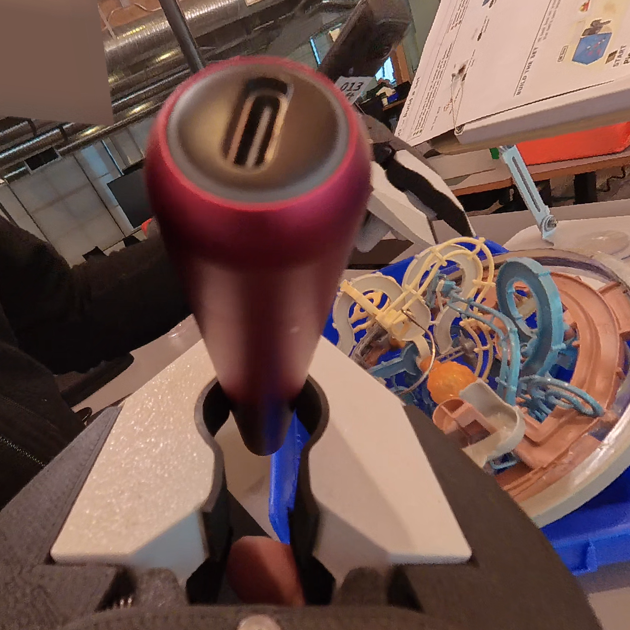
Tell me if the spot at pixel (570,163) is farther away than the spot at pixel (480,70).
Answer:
yep
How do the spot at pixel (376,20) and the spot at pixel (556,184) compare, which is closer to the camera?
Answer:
the spot at pixel (376,20)
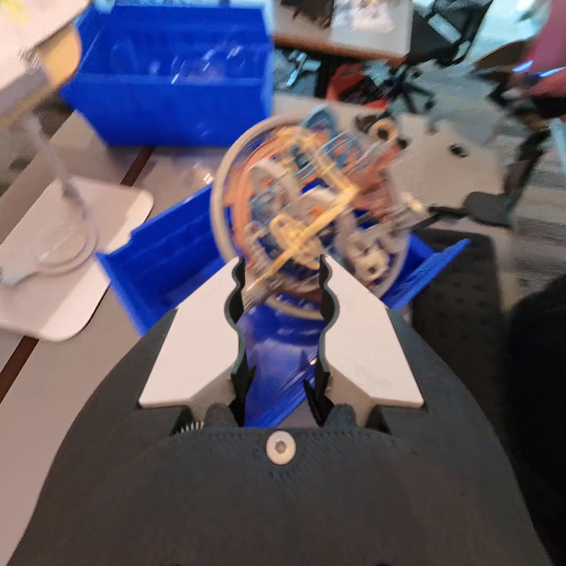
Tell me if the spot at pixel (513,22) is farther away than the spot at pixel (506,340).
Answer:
yep
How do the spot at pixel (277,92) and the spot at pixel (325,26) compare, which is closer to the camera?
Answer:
the spot at pixel (325,26)
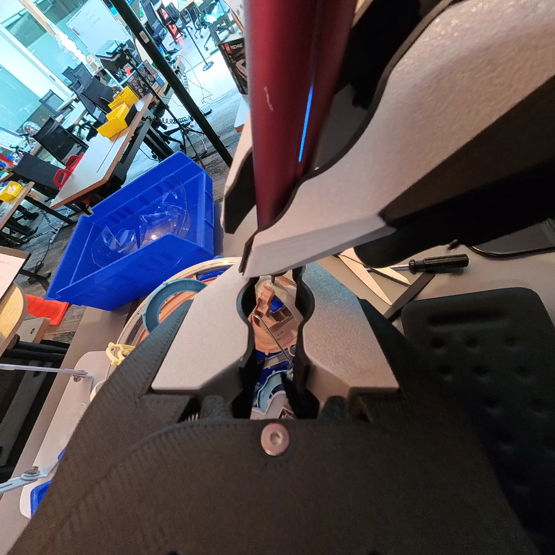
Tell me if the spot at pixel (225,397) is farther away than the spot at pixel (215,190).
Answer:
nope
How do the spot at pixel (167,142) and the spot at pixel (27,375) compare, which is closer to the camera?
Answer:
the spot at pixel (27,375)
